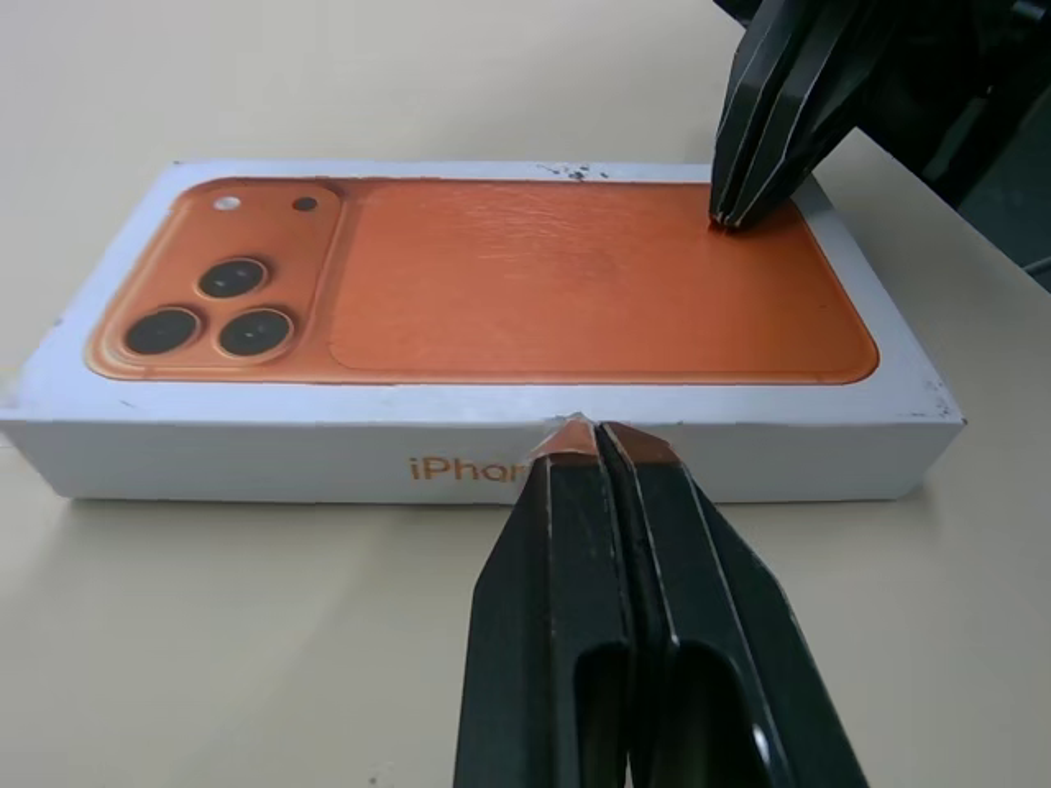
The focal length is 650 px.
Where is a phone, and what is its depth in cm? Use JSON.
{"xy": [293, 279], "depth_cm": 13.6}
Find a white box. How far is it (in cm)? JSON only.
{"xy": [100, 435], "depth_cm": 11.4}
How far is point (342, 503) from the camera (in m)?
0.129
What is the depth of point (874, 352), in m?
0.129
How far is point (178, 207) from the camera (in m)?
0.153
